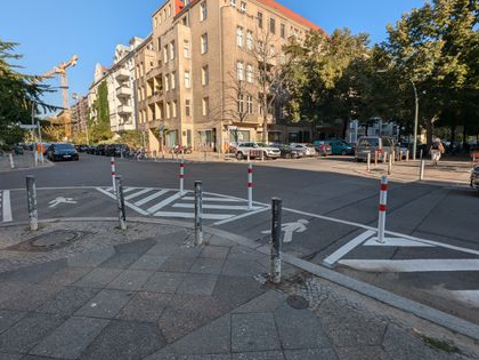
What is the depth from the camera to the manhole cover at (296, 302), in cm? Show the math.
Opposite edges: (286, 300), (309, 304)
True size across the view ≈ 25.0 cm
Size in the image = sqrt((309 - 286)^2 + (304 - 300)^2) = 23 px
Focal length ≈ 260 px
Depth = focal length * true size / size in the image = 260 * 25.0 / 23 = 282.6 cm
